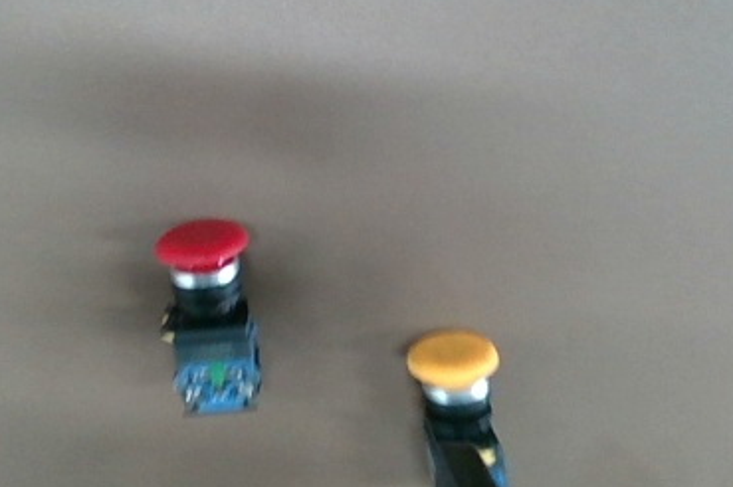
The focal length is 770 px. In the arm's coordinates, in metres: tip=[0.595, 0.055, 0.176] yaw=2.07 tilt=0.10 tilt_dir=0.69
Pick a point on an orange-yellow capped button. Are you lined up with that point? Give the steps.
Orange-yellow capped button: pixel (452, 369)
Where the gripper would land: (230, 251)
Offset right in the image ≈ 0.092 m
Offset up in the image ≈ -0.053 m
Image right, in the arm's axes = (cos(yaw), sin(yaw)) = (cos(2.07), sin(2.07)) = (-0.479, 0.878)
Image up, in the arm's axes = (-sin(yaw), cos(yaw)) = (-0.878, -0.479)
Move = offset right × image right + offset up × image up = 0.092 × (-0.479, 0.878) + (-0.053) × (-0.878, -0.479) = (0.002, 0.106) m
Goal = tip + move = (0.595, 0.055) + (0.002, 0.106) = (0.597, 0.161) m
Distance to move = √(0.002² + 0.106²) = 0.106 m
Lined up (within 0.02 m)? 0.106 ≥ 0.02, so no
